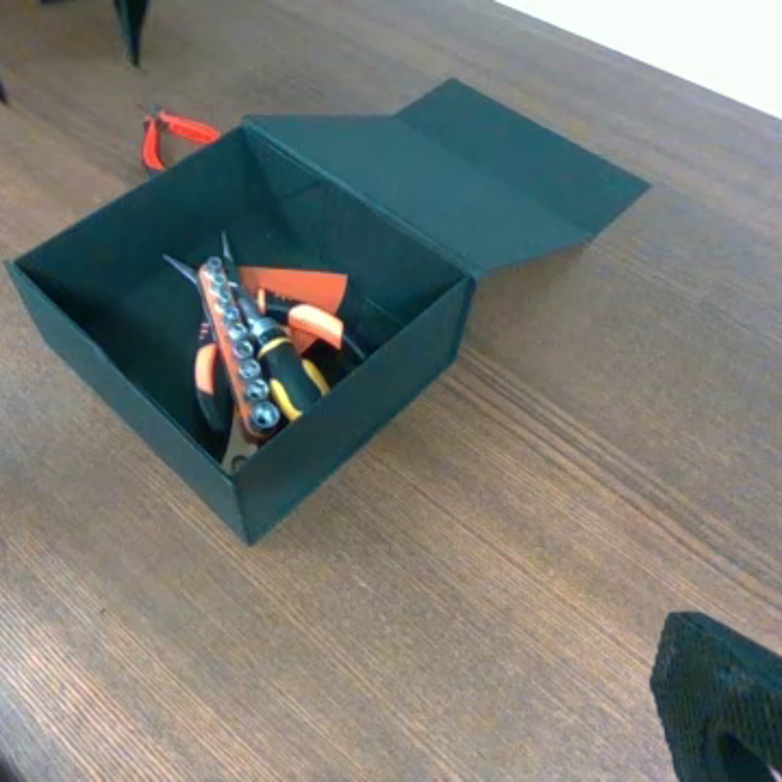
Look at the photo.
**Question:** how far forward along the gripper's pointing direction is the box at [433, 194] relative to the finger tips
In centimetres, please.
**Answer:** approx. 41.4 centimetres

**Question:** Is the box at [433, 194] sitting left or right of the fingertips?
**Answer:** right

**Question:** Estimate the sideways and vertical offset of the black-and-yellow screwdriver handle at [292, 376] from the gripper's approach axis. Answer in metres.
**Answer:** left: 0.014 metres, then down: 0.090 metres

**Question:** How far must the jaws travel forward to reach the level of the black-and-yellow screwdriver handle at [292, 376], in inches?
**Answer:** approx. 11.8 inches

